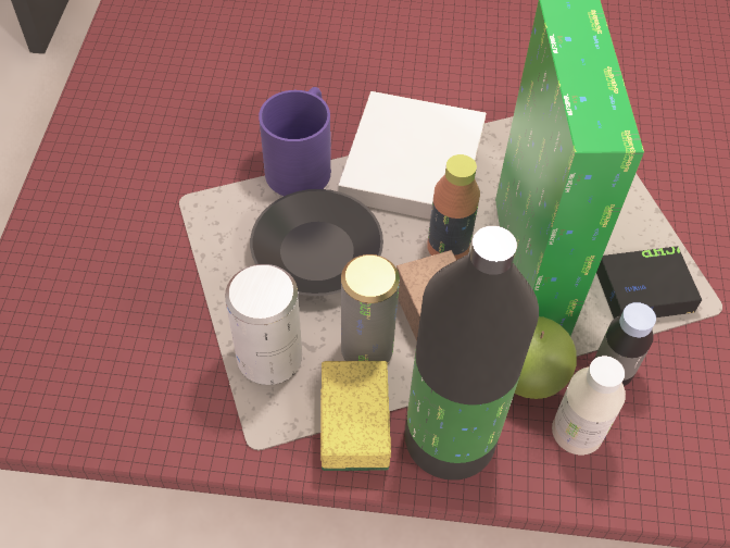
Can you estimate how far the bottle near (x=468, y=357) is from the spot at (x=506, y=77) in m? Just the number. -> 0.599
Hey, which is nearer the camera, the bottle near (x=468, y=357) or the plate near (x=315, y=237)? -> bottle
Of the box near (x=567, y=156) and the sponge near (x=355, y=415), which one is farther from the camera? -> sponge
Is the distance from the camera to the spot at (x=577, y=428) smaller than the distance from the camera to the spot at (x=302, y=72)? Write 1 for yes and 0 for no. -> 1
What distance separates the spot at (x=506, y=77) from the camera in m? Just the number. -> 1.171
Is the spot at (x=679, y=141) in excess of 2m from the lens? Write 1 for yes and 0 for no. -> 0
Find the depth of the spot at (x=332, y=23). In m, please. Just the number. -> 1.224
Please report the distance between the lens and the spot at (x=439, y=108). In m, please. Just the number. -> 1.095
